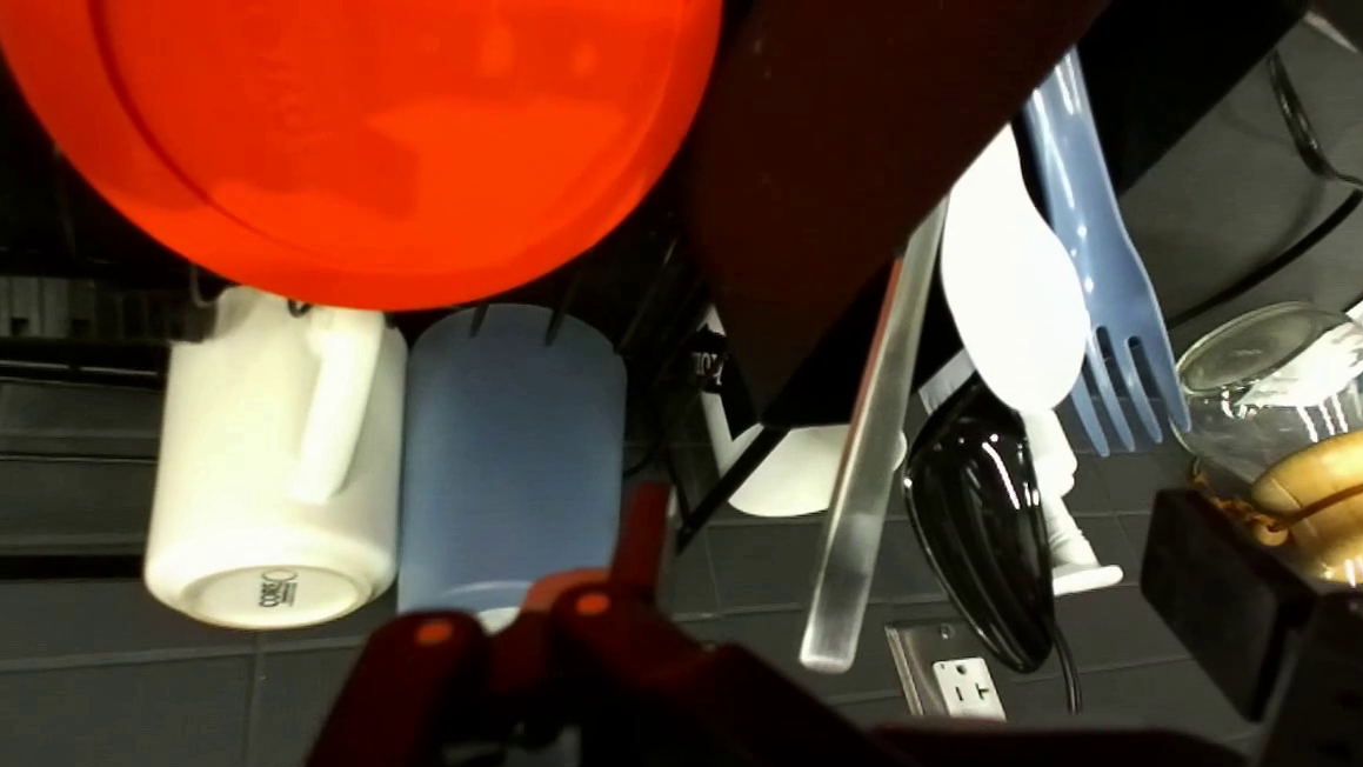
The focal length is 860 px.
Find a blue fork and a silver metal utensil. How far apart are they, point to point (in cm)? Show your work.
Blue fork: pixel (1084, 219), depth ~ 20.0 cm
Silver metal utensil: pixel (860, 498), depth ~ 17.9 cm
Offset across the image ~ 8.3 cm
Depth offset = 20.0 - 17.9 = 2.1 cm
Straight-line distance = sqrt(offset across the image**2 + depth offset**2) = sqrt(8.3**2 + 2.1**2) = 8.6 cm
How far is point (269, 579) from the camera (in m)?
0.265
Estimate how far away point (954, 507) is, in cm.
22.0
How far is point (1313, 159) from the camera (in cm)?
37.3
